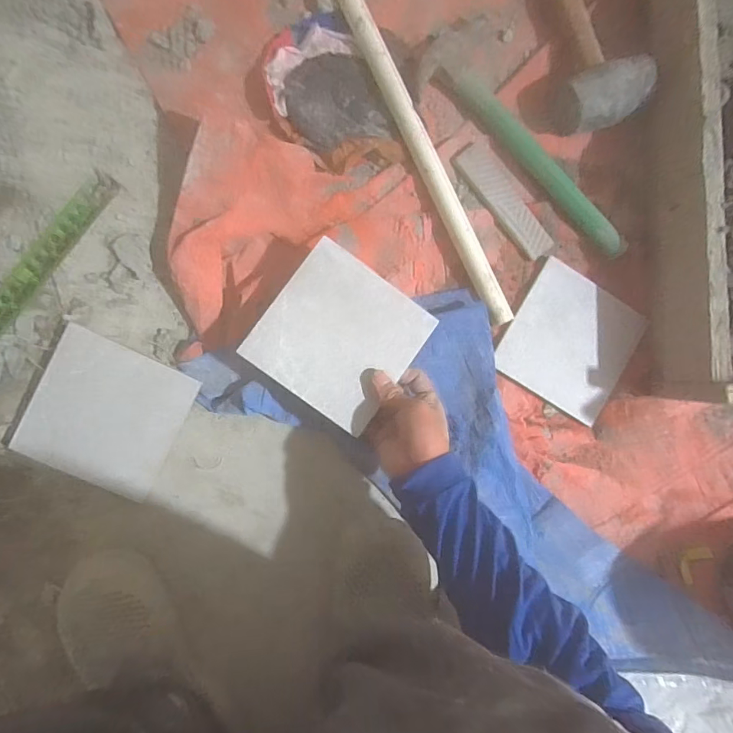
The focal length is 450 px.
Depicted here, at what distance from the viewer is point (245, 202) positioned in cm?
48.8

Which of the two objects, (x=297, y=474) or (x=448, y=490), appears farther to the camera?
(x=297, y=474)

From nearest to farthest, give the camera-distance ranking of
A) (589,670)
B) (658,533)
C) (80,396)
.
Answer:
(589,670) < (80,396) < (658,533)

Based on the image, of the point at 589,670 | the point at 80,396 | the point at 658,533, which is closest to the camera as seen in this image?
the point at 589,670

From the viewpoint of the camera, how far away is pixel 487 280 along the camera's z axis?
501 millimetres

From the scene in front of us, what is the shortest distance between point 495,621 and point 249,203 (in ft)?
1.502

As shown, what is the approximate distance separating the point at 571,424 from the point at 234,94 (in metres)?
0.532

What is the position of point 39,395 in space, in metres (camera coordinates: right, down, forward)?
(-0.344, 0.030, 0.476)

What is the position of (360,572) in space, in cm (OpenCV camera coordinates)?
(-0.6, 22.5, 49.5)

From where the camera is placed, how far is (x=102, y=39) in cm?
48.3

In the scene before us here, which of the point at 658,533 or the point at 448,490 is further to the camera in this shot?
the point at 658,533

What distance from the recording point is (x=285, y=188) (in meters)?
0.489

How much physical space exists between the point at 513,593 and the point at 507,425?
0.635 ft

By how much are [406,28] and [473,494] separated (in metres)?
0.507

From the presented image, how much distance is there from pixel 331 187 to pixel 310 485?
33.3 cm

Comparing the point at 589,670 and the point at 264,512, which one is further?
the point at 264,512

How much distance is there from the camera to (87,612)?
0.459 meters

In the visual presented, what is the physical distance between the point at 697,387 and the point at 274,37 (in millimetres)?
584

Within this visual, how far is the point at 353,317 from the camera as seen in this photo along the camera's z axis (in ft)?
1.509

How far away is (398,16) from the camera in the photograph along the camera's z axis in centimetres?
50.9

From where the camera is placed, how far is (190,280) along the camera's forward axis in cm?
47.8

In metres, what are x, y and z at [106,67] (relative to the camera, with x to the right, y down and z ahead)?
(-0.281, -0.323, 0.489)

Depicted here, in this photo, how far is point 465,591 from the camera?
36.9 centimetres
